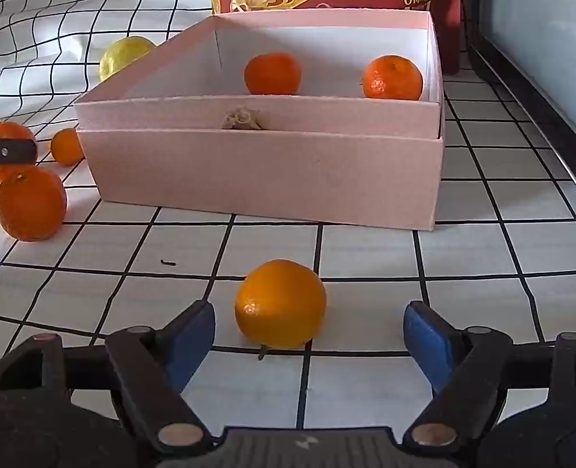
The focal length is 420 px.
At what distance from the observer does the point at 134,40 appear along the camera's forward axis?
0.363 m

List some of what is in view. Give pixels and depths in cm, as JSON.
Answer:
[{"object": "orange", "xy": [281, 303], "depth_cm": 14.7}]

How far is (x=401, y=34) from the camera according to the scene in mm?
312

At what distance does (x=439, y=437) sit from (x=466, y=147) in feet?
0.786

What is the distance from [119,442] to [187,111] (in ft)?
0.550

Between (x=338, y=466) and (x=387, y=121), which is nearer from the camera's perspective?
(x=338, y=466)

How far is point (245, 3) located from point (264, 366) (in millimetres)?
333

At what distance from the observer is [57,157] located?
28.9 centimetres

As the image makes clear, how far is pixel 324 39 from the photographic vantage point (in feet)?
1.088

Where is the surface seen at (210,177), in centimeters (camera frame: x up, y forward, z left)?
(2.8, 21.5, 3.9)

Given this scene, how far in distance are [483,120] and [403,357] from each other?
0.690ft

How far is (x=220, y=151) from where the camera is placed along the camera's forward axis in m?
0.202

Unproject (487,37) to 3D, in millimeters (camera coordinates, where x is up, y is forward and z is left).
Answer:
(177, 328, -180)

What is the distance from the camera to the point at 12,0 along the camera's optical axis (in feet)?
1.471

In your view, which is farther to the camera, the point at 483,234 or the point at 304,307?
the point at 483,234

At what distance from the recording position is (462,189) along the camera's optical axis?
0.741 ft

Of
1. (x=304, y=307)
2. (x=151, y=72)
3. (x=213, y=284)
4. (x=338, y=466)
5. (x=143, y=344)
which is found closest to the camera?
(x=338, y=466)

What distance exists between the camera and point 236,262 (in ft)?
0.661
